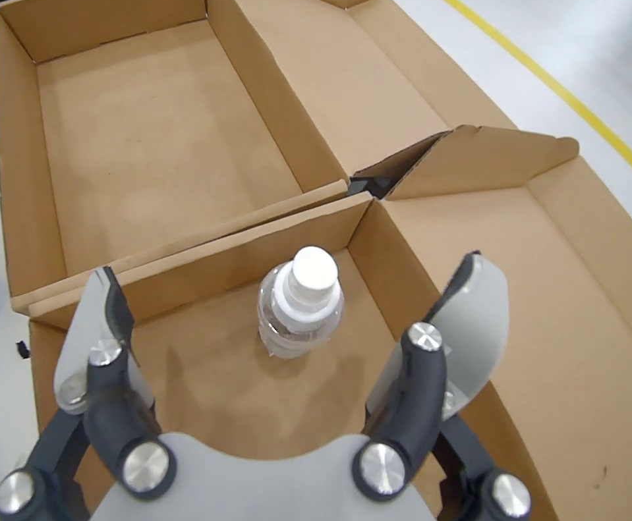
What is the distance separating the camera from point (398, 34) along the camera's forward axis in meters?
0.405

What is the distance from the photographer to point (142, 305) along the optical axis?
7.70 inches

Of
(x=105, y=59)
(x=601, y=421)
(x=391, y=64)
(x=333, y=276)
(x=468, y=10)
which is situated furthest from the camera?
(x=468, y=10)

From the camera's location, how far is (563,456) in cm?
17.0

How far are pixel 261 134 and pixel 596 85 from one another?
199.9 cm

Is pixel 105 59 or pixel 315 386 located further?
pixel 105 59

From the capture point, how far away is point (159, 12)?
0.318 metres

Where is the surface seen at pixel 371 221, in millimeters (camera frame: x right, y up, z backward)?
(36, 26, -218)

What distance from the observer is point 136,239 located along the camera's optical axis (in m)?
0.241

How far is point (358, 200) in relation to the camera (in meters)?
0.201

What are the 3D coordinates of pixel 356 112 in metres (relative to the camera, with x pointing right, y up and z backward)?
(0.032, 0.120, -0.255)

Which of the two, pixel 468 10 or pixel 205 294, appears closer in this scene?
pixel 205 294

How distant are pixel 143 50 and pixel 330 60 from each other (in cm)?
21.4

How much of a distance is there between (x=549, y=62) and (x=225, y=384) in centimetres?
204.6

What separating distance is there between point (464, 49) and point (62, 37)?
1657 mm

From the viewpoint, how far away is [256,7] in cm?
28.0

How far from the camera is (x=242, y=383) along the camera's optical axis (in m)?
0.214
